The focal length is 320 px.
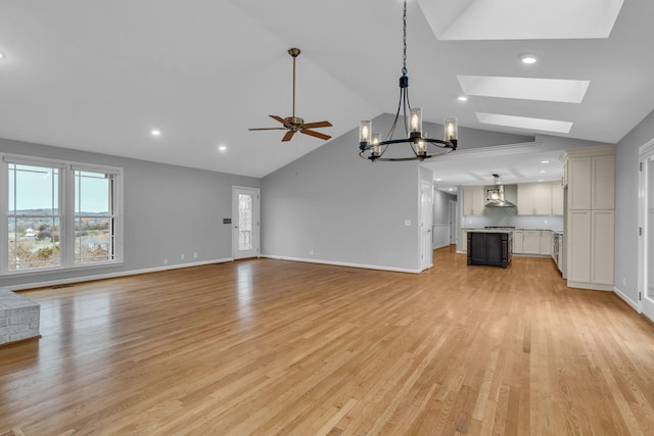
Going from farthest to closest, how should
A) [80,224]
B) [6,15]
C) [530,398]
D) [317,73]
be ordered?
[80,224]
[317,73]
[6,15]
[530,398]

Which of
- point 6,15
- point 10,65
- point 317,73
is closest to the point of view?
point 6,15

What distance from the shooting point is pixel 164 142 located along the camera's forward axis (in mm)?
6391

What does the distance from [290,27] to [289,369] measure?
3.66m

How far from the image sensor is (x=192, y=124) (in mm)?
5906

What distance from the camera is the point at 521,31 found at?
254 cm

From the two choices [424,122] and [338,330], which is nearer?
[338,330]

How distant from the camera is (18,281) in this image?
5.35 metres

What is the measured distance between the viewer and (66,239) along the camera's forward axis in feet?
19.3

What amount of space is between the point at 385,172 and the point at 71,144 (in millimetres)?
6265

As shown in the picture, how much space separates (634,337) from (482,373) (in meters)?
2.09

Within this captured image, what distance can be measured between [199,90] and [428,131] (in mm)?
4509

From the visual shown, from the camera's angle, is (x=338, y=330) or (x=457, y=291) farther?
(x=457, y=291)

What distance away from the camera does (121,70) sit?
13.4 ft

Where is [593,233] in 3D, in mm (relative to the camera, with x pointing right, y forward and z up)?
(4408, 5242, -254)

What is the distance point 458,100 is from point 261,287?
173 inches

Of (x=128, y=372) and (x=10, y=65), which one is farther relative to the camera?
(x=10, y=65)

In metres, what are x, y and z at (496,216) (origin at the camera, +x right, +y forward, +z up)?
(5.83, 10.91, 0.04)

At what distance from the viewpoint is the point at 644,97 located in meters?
3.21

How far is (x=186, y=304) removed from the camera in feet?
14.8

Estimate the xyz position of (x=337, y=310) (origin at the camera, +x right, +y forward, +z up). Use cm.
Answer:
(14, 421, -124)

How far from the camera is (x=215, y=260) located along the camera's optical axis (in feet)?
28.1

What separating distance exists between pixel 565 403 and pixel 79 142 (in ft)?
24.8
